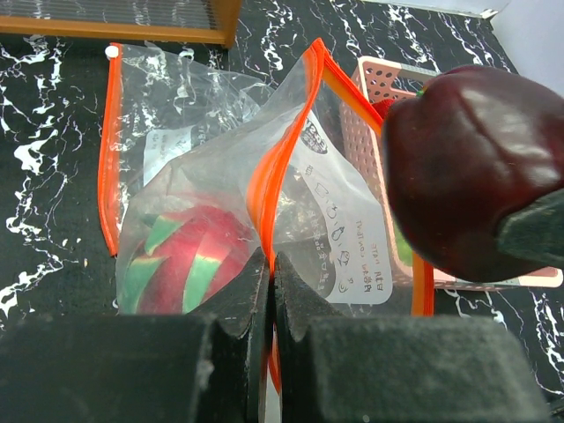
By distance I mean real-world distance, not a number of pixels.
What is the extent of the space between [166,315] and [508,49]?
0.930 metres

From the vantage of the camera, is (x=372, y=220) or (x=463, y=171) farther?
(x=372, y=220)

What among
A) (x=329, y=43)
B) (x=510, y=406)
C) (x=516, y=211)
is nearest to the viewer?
(x=510, y=406)

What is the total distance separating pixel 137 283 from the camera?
0.263 metres

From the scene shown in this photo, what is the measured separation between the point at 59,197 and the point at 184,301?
19.4 cm

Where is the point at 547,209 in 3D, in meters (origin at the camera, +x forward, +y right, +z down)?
(0.104, 0.083, -0.001)

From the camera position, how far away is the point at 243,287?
0.099 m

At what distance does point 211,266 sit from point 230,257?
0.052 feet

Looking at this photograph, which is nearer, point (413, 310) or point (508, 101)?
point (508, 101)

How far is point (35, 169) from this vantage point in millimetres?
347

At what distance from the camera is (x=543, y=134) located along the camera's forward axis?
0.380ft

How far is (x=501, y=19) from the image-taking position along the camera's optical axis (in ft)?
2.588

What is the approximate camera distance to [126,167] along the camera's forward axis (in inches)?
14.69

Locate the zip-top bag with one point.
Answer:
(203, 167)

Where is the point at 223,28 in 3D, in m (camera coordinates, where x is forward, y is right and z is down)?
(0.475, -0.072, -0.257)

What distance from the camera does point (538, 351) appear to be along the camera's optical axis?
1.365 feet

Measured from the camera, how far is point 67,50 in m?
0.421

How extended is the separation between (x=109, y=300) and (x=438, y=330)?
1.095 feet
